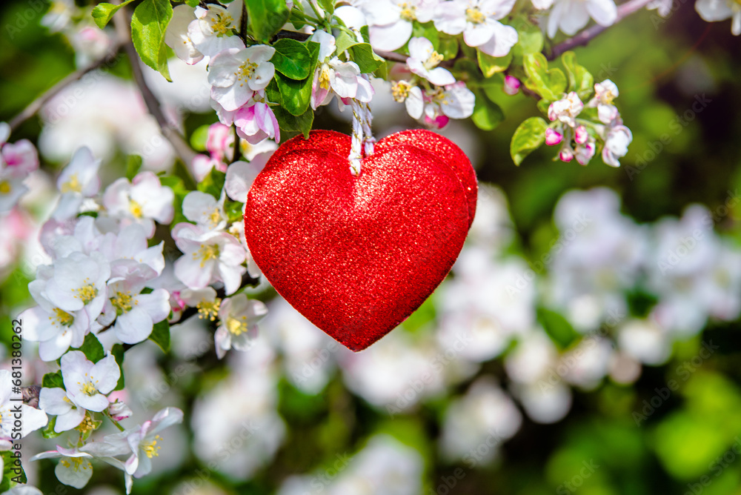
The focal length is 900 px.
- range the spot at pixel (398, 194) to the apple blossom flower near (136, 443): 6.7 inches
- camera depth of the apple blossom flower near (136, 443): 16.6 inches
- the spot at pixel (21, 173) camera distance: 21.1 inches
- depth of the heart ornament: 16.9 inches
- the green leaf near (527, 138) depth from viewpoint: 17.9 inches
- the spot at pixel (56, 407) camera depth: 16.6 inches
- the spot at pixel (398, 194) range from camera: 16.9 inches
